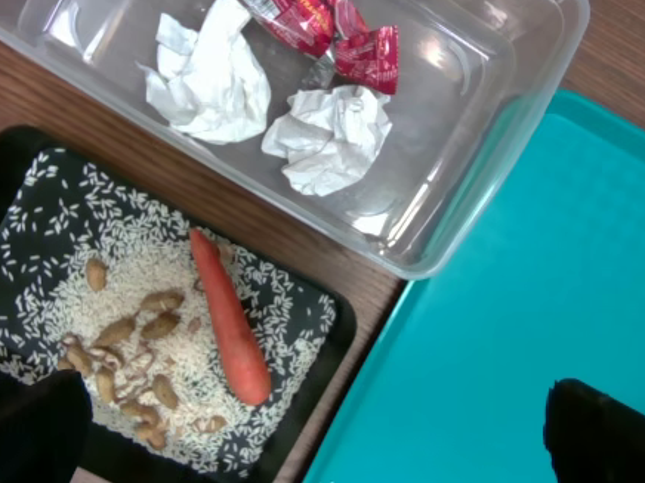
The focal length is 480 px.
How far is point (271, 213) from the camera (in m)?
0.356
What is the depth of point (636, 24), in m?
0.362
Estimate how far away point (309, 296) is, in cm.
35.7
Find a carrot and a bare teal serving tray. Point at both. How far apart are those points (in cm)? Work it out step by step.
Carrot: at (244, 361), depth ≈ 32.8 cm
Bare teal serving tray: at (611, 285), depth ≈ 36.8 cm
Gap across the image ≈ 28.0 cm
Depth gap = 36.8 - 32.8 = 4.0 cm
Straight-line distance = √(gap across the image² + depth gap²) = √(28.0² + 4.0²) = 28.3 cm
